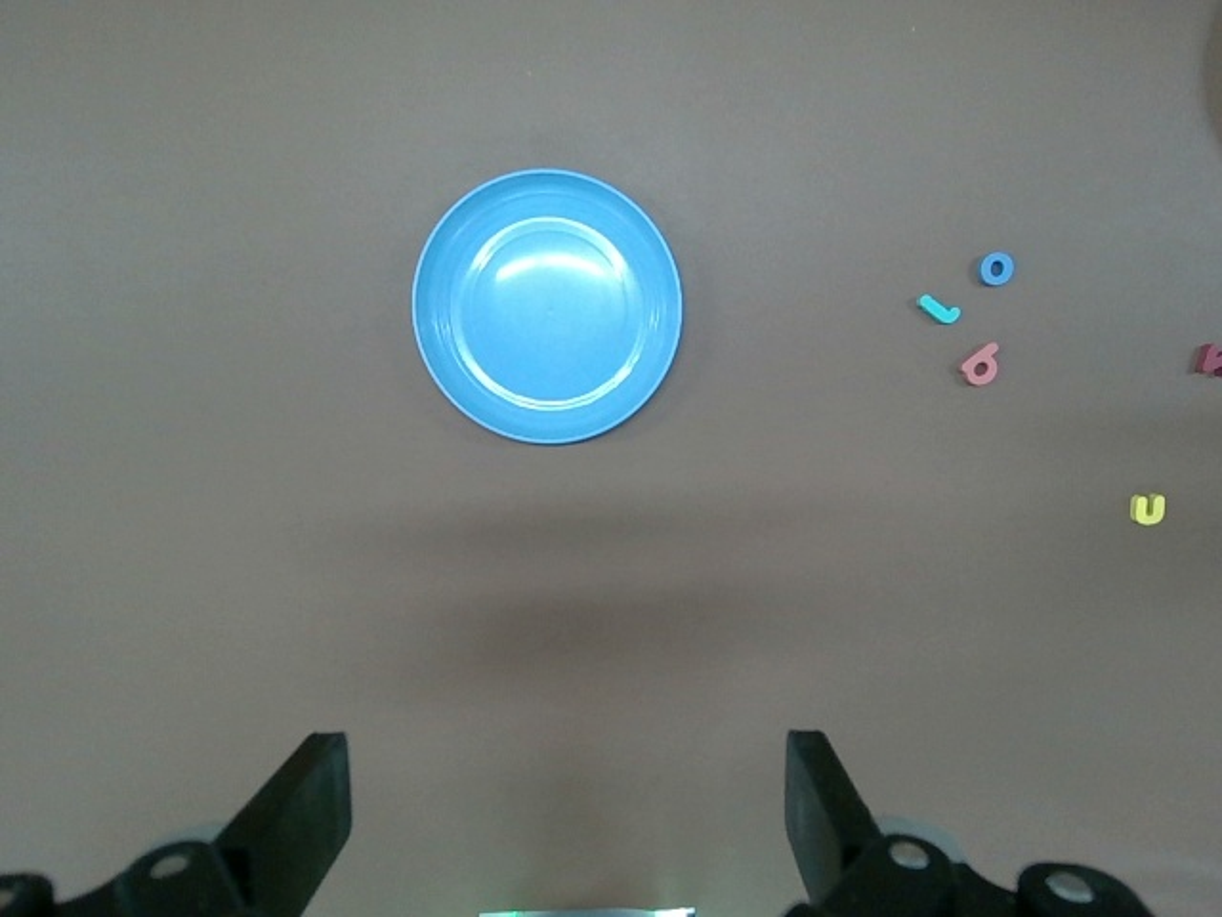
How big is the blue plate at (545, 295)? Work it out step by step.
Actual size ≈ 19.8 cm
Edges: (547, 170), (547, 442)
Size in pixels = 442 - 170 = 272 px
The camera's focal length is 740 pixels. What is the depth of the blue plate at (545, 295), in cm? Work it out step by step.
Distance from the camera = focal length * actual size / size in pixels = 740 * 19.8 / 272 = 53.9 cm
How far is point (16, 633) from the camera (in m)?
0.605
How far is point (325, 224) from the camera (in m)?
0.553
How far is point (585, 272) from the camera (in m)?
0.559
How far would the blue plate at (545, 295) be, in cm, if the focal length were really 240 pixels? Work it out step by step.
Distance from the camera = focal length * actual size / size in pixels = 240 * 19.8 / 272 = 17.5 cm
